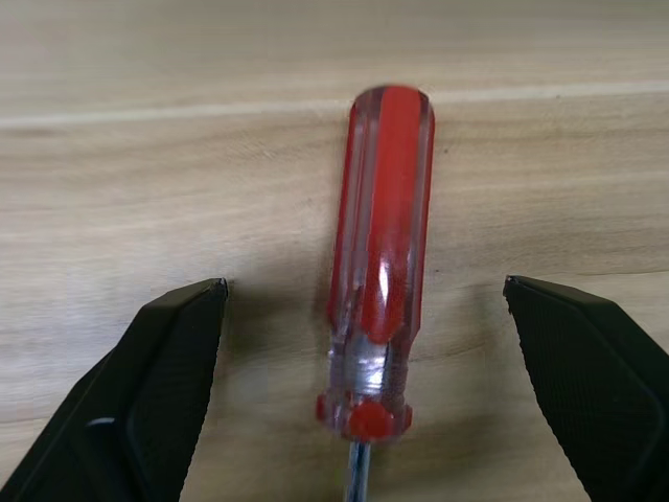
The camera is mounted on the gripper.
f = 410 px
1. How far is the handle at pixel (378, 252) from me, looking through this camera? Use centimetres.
about 10 centimetres
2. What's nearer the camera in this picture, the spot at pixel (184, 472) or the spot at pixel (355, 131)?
the spot at pixel (184, 472)
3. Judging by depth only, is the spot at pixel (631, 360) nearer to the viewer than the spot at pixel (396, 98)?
yep
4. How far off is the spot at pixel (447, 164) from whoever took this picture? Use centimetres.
about 12 centimetres
